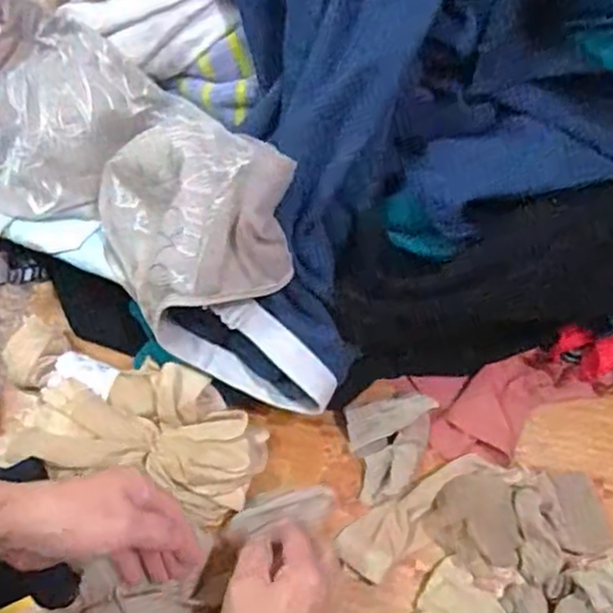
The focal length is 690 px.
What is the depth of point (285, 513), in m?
0.545
